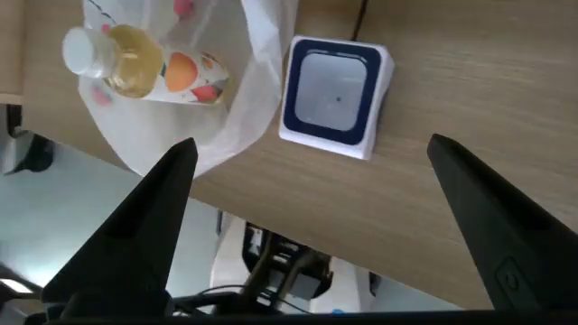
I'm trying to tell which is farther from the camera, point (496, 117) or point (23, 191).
Depth comparison of point (496, 117) and point (23, 191): the farther is point (23, 191).
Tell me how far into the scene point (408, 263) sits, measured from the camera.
The distance between the camera and point (408, 263) comes out to 30.1 cm.
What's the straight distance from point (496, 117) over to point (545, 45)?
Between point (496, 117) and point (545, 45), the distance is 6.9 cm.
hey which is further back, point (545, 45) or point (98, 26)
Comparing point (545, 45) with point (98, 26), the object at greater depth is point (98, 26).
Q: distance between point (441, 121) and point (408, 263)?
The segment joining point (441, 121) and point (408, 263) has a length of 14.7 cm.
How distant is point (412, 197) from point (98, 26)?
The distance separating point (98, 26) and point (412, 197) is roughly 37.4 cm.
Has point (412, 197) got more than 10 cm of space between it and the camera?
yes
